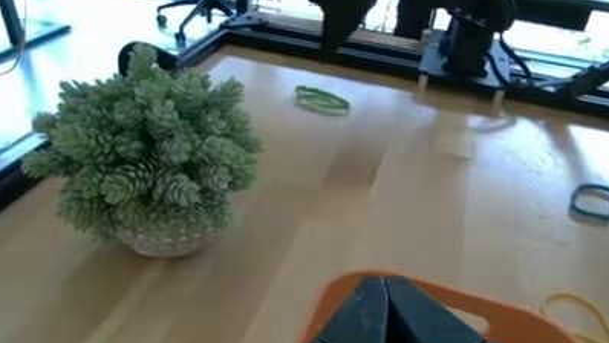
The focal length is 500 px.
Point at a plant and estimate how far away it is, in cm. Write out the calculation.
Pixel: (153, 149)
Opposite edges: (47, 113), (243, 187)
Size in pixels = sqrt((243 - 47)^2 + (187 - 113)^2) = 210 px
True size ≈ 13.3 cm
Depth = focal length * true size / size in pixels = 500 * 13.3 / 210 = 31.7 cm
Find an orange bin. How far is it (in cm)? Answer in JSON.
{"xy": [534, 339], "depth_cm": 26.6}
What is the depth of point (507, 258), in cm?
42.8
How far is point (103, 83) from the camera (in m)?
0.326
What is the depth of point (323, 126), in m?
0.587
